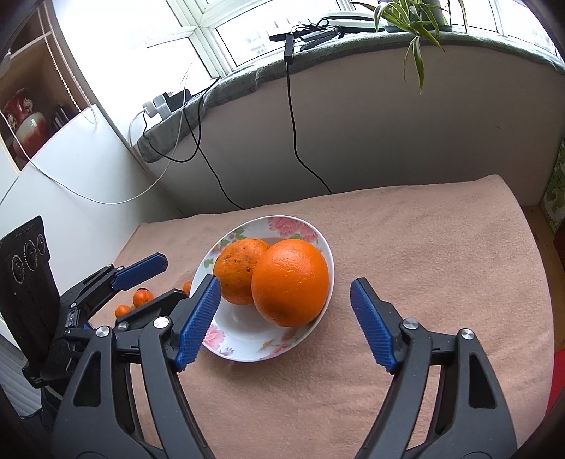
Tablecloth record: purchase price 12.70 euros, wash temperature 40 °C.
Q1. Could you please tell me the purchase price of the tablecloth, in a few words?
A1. 12.70 euros

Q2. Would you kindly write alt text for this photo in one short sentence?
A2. A black gripper with blue fingertips over a table by a window, where two large orange fruits sit on a floral plate.

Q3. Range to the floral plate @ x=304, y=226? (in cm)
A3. Roughly 24.7 cm.

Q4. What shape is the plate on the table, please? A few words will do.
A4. Round

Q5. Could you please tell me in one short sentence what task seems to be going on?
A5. A gripper seems to be reaching towards orange fruit on a plate, perhaps to pick one up or after placing it.

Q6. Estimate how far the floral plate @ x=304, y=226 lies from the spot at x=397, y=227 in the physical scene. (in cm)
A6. Roughly 11.0 cm.

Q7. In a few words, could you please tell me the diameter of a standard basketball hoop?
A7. 18 inches (about 46 cm)

